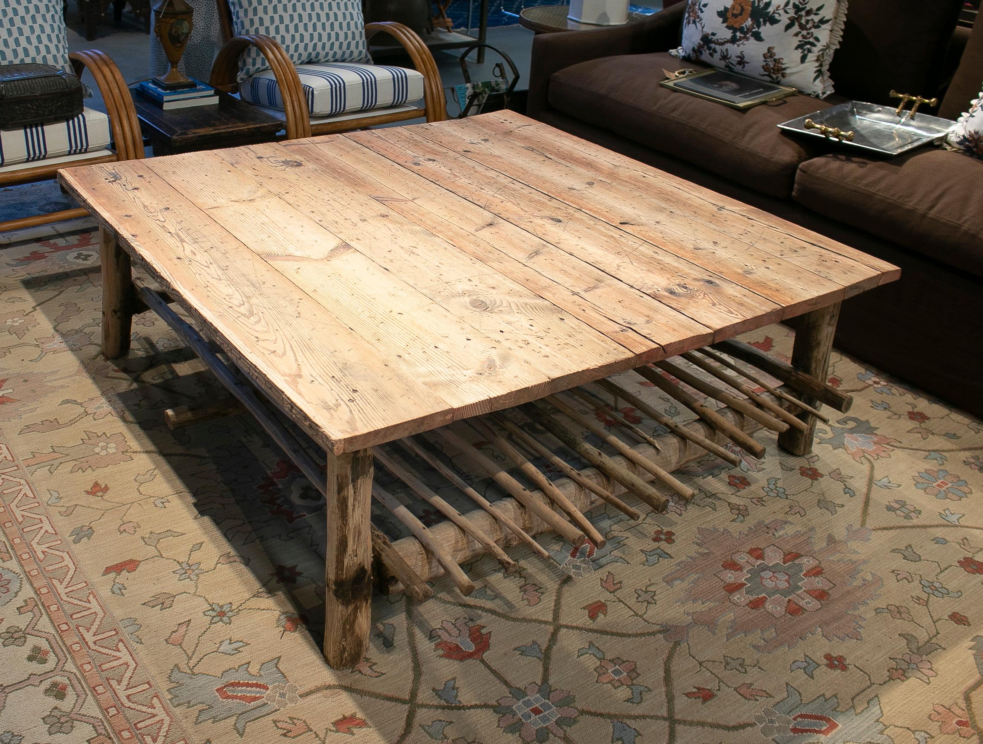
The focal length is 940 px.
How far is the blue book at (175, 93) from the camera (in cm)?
313.1
